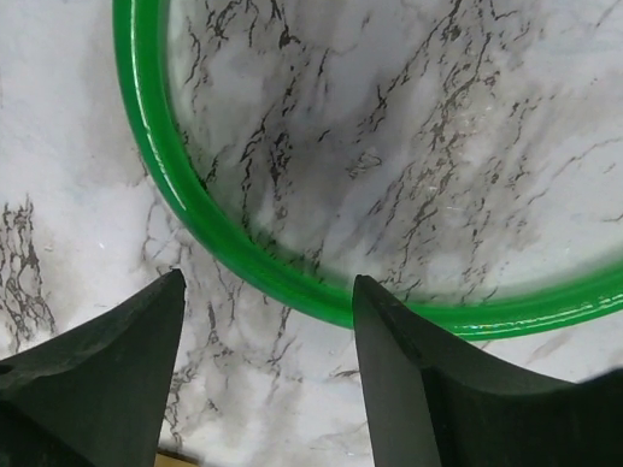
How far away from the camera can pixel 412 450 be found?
0.304 ft

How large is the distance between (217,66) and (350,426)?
0.16 meters

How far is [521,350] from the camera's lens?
17.9cm

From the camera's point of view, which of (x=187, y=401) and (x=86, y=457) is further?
(x=187, y=401)

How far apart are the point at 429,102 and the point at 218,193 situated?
7.0 cm

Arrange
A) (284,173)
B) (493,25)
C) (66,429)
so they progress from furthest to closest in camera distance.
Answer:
1. (284,173)
2. (493,25)
3. (66,429)

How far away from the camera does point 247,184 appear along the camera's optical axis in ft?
0.49

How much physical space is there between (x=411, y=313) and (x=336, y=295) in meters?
0.06

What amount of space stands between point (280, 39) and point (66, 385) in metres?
0.10

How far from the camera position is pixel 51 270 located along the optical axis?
175 millimetres

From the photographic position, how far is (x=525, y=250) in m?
0.16

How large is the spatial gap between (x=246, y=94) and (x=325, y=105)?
0.076 ft

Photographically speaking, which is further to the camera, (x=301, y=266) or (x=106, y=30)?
(x=301, y=266)

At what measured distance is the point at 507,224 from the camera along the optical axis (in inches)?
6.00

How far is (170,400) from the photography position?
0.21 meters

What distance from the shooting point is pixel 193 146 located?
0.14 m

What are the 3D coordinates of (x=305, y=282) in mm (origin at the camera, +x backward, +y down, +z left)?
(-163, 17, 2)

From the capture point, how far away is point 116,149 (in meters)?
0.15

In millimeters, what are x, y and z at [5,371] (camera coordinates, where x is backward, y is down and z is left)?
(-73, 22, 49)

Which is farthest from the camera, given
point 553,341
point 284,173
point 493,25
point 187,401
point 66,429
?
point 187,401

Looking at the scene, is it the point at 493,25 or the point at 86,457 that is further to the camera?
the point at 493,25

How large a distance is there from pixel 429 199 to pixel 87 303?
5.33 inches

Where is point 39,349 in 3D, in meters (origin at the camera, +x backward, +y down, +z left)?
(-0.087, 0.022, 0.052)
